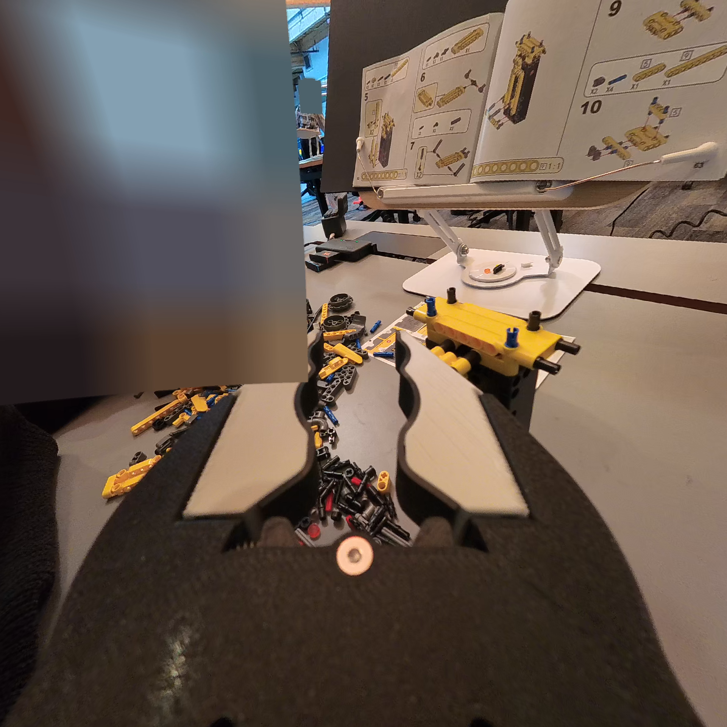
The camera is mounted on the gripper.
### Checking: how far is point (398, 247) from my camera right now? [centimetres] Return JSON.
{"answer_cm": 63.3}

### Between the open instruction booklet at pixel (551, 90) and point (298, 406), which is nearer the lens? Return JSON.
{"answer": "point (298, 406)"}

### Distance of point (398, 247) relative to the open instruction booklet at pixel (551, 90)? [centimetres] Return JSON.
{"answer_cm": 41.0}

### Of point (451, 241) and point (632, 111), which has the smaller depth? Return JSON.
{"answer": "point (632, 111)"}

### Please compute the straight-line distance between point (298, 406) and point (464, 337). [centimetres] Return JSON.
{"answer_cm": 9.8}

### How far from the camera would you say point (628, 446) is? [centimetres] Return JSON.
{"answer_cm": 21.0}

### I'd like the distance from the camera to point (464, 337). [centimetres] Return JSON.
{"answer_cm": 15.4}

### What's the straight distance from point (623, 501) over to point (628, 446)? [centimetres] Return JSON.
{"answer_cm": 4.4}

